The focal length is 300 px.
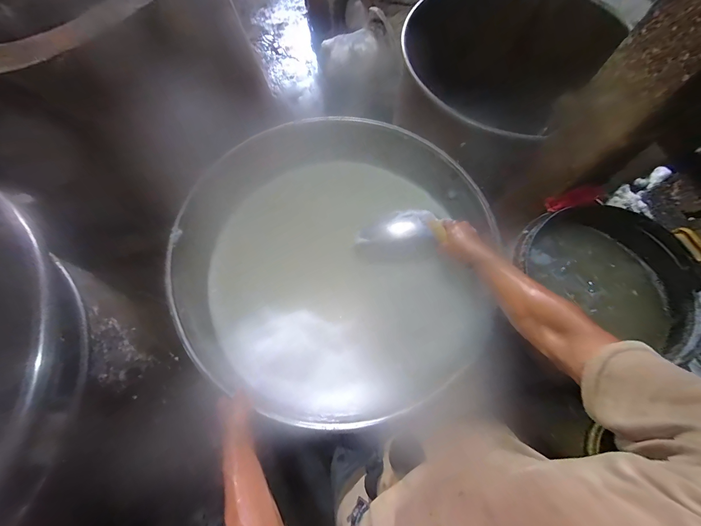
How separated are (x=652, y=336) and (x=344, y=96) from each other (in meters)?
1.76

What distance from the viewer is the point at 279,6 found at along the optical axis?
2.23 m

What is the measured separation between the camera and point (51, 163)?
3.101ft

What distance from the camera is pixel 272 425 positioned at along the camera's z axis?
1.857 ft

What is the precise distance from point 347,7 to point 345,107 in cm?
64.6

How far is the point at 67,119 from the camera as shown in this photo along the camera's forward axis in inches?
35.82

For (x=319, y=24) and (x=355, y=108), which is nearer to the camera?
(x=355, y=108)

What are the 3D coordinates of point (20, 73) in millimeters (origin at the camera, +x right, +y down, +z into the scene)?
(-888, -508, 801)

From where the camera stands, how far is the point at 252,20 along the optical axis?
2085mm

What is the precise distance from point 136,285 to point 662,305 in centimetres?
164.3

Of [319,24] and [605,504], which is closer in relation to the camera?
[605,504]

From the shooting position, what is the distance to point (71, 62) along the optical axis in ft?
2.82

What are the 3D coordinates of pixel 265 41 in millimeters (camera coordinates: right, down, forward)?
(-577, -1513, 2036)

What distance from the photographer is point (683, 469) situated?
0.653 feet

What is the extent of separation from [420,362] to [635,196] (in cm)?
178.3

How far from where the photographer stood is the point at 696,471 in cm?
19.2

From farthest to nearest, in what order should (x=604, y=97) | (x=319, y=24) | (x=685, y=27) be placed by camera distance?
1. (x=319, y=24)
2. (x=604, y=97)
3. (x=685, y=27)

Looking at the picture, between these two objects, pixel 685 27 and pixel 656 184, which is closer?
pixel 685 27

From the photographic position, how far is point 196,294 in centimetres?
79.5

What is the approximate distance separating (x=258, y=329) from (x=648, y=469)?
80.2cm

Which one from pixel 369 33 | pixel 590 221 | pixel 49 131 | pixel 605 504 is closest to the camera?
pixel 605 504

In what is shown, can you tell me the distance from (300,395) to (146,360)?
445 mm

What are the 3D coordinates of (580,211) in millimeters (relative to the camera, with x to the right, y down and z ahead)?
(638, -142, 826)
